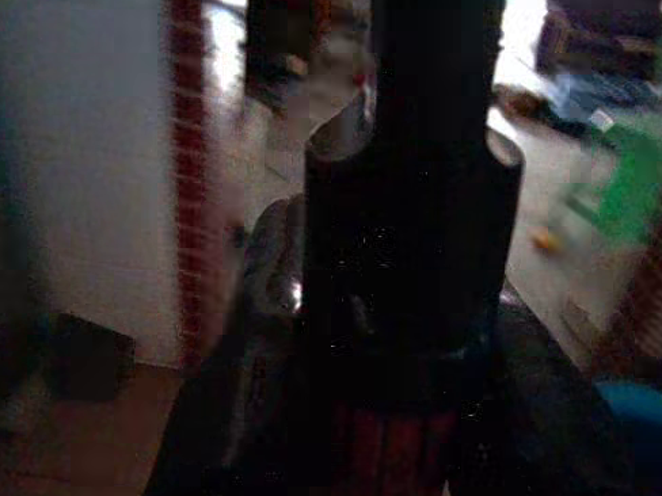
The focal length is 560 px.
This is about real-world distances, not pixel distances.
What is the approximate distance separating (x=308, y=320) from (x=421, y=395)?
1.6 centimetres

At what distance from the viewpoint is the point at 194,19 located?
83.7cm

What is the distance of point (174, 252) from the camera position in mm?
1065

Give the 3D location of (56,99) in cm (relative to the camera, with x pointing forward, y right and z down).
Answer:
(93.4, -46.0, -24.9)

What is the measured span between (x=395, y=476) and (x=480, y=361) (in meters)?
0.02

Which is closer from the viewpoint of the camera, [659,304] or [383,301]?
[383,301]

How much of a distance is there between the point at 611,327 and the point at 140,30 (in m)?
1.11

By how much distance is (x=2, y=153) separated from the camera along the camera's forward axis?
87.6 centimetres

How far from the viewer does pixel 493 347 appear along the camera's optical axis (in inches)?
2.58

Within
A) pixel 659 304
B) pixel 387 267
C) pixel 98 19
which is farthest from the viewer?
pixel 659 304

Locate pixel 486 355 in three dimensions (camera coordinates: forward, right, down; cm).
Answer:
(6.5, 1.8, 1.3)

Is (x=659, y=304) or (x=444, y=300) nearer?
(x=444, y=300)

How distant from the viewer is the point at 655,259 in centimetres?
111.5

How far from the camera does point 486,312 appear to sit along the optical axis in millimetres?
63

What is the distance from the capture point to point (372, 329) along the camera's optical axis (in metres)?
0.06

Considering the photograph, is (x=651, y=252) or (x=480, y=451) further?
(x=651, y=252)

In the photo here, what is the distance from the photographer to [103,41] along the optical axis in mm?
875

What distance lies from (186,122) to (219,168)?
0.10 meters

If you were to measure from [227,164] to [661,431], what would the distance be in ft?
2.95

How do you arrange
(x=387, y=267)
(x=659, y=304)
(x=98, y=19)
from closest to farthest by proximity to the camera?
(x=387, y=267)
(x=98, y=19)
(x=659, y=304)

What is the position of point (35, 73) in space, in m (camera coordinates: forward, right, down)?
(0.914, -0.484, -0.286)

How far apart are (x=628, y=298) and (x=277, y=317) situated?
4.232 feet

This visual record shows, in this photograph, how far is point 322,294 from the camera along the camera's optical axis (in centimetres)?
6.3
